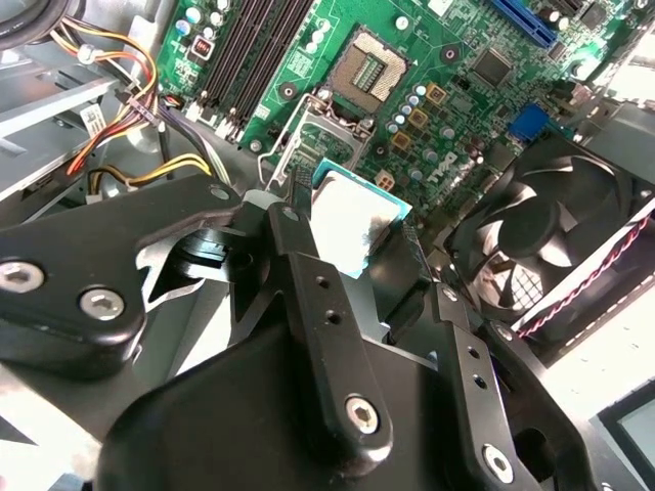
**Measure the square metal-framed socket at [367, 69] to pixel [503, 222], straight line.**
0.126 m

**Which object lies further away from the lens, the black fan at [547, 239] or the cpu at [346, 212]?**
the black fan

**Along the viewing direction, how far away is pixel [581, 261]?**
0.171 m

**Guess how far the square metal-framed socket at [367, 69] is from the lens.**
0.256 m

